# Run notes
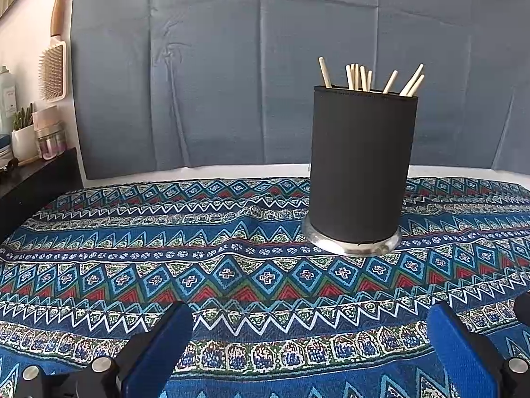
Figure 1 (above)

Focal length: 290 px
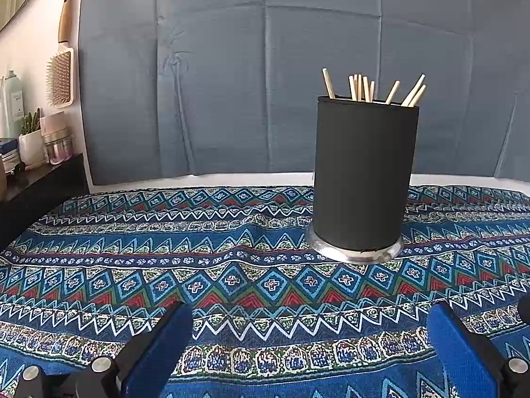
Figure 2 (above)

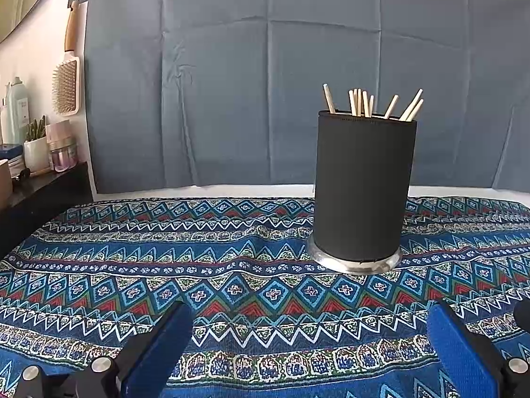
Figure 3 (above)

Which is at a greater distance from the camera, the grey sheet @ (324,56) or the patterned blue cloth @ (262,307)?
the grey sheet
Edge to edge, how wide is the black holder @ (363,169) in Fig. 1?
9.9 centimeters
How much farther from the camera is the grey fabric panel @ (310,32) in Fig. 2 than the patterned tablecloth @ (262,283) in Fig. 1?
16.9 centimeters
